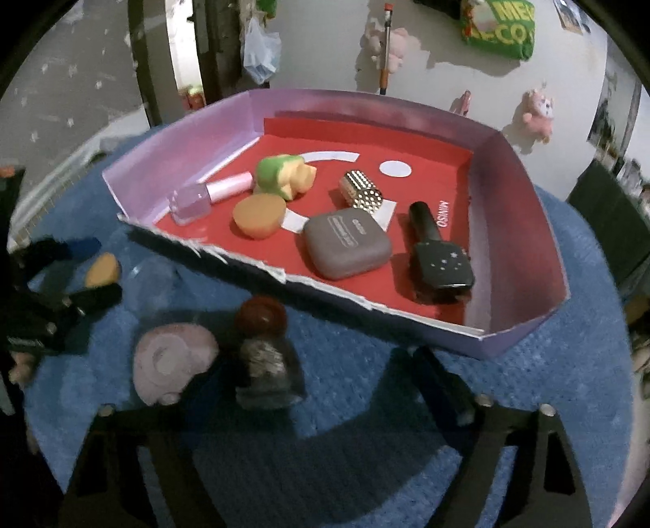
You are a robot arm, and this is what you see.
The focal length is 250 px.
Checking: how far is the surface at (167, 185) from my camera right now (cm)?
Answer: It's roughly 21.1 centimeters from the lens.
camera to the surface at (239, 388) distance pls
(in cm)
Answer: Close to 9.5 centimeters.
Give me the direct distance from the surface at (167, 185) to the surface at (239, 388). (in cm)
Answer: Roughly 23.0 centimeters in a straight line.
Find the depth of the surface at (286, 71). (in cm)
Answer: The surface at (286, 71) sits about 100.5 centimeters away.
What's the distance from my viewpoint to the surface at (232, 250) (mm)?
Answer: About 164 millimeters from the camera.
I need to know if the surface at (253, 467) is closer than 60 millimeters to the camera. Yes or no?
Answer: no
